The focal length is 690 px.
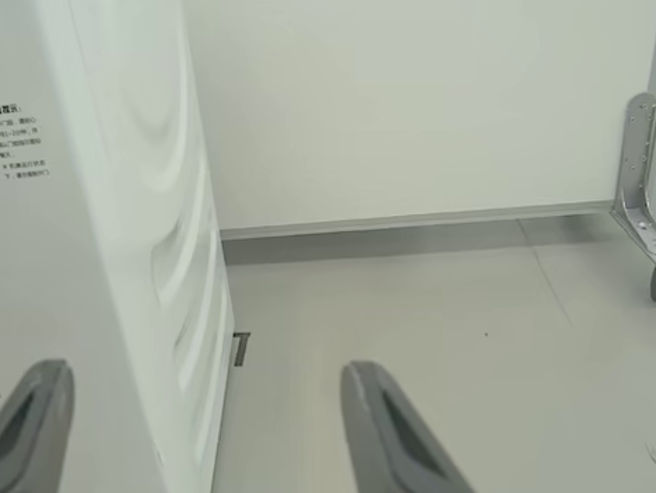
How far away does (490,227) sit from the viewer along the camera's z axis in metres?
1.24

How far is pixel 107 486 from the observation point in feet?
1.69

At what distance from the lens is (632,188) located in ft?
3.48

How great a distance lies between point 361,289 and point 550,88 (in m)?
0.35

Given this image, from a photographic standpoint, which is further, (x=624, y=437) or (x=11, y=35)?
(x=624, y=437)

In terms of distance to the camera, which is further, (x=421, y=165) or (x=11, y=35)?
(x=421, y=165)

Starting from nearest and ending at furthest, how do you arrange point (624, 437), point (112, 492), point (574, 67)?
point (112, 492), point (624, 437), point (574, 67)

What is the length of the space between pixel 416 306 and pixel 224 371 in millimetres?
317

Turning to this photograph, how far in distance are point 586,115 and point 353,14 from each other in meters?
0.33

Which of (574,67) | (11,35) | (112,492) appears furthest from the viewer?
(574,67)

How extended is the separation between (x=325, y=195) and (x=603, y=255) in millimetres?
415

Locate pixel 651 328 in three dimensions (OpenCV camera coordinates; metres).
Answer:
(0.391, 0.106, 0.932)

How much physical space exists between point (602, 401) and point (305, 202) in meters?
0.49

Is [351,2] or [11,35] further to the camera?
[351,2]

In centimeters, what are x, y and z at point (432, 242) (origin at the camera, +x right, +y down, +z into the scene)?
(16.4, -0.2, 119.7)

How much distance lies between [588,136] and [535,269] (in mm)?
190

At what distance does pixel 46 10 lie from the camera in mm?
379

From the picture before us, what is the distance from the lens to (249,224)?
3.574 ft

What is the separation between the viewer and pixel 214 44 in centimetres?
97.3

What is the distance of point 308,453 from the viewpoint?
29.44 inches

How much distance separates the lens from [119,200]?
46.7 cm

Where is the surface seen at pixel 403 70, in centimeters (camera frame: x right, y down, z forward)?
(9.1, -22.6, 99.4)

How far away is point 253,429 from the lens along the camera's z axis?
31.04 inches
